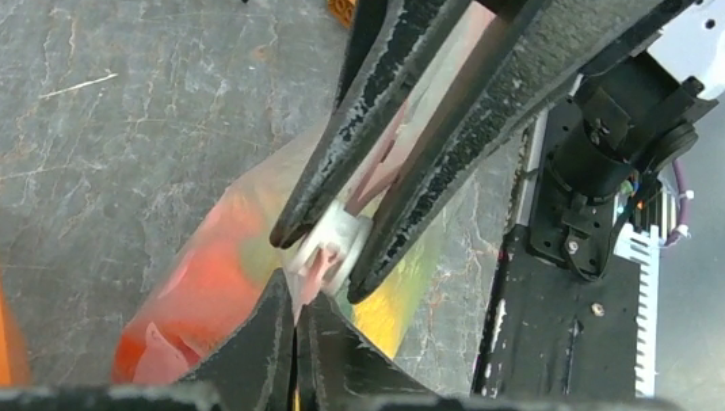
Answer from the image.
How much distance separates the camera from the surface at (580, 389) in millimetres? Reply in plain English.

Somewhere near 450 millimeters.

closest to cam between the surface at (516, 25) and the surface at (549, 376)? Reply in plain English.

It's the surface at (516, 25).

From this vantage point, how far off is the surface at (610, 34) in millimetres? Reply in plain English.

The surface at (610, 34) sits about 86 millimeters away.

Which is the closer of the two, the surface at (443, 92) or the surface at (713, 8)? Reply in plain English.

The surface at (443, 92).

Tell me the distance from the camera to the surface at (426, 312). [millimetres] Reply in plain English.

455 millimeters, roughly.

